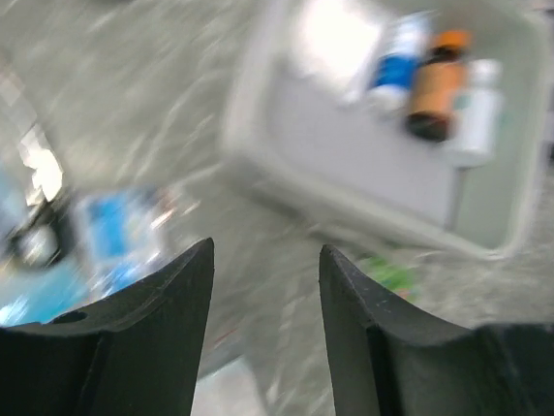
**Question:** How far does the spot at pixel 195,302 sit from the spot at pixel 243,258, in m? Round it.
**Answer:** 0.19 meters.

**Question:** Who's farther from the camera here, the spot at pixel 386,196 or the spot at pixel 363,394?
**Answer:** The spot at pixel 386,196.

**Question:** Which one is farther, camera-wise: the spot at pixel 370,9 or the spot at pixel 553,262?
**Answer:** The spot at pixel 553,262.

